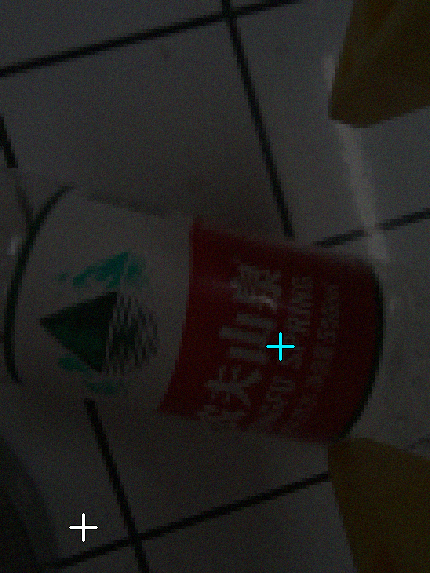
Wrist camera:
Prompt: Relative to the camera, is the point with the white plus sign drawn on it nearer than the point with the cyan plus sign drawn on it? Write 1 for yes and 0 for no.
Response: 0

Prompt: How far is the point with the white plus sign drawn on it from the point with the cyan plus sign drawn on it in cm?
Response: Somewhere around 13.0 centimetres.

